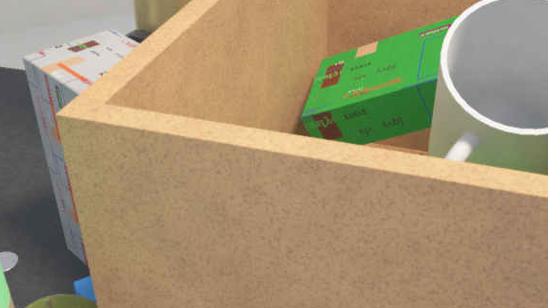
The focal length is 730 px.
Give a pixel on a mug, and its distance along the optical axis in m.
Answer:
(519, 83), 0.471 m

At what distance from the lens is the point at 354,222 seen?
0.919ft

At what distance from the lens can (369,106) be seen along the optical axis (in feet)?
1.738

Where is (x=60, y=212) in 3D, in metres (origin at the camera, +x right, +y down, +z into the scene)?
(-0.158, 0.044, 0.552)

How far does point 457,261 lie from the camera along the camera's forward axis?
10.77 inches

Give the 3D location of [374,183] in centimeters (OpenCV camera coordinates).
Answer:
(3.7, 1.1, 26.8)

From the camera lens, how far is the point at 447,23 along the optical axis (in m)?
0.558

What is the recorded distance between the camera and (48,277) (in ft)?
1.797

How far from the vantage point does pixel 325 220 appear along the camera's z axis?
28.4 centimetres

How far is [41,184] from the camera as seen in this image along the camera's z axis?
25.63 inches

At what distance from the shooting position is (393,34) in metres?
0.629

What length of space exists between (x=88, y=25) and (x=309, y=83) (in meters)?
2.292
